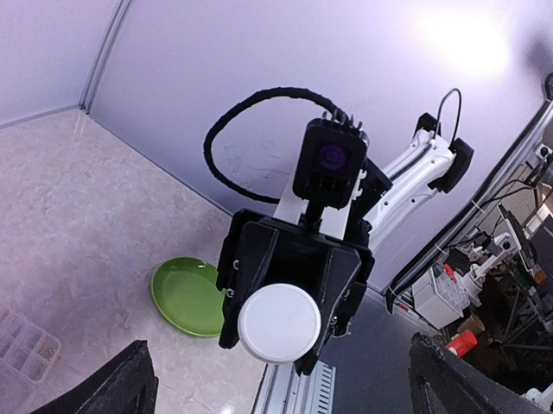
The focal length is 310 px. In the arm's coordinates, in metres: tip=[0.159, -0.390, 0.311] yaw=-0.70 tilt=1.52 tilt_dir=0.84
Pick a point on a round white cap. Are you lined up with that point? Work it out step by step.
Round white cap: at (279, 318)
Spot straight below the gripper: (281, 358)
Offset right in the image ≈ -0.004 m
Offset up in the image ≈ 0.012 m
Image right, in the arm's axes = (cos(yaw), sin(yaw)) = (cos(-0.70), sin(-0.70)) = (0.765, -0.644)
Image up, in the arm's axes = (-sin(yaw), cos(yaw)) = (0.644, 0.765)
Move = offset right × image right + offset up × image up = -0.004 × (0.765, -0.644) + 0.012 × (0.644, 0.765) = (0.005, 0.012) m
Target = tip + move = (0.159, -0.390) + (0.005, 0.012) = (0.164, -0.378) m
Length of the move = √(0.005² + 0.012²) = 0.013 m
Lined up (within 0.02 m)? 0.013 < 0.02, so yes
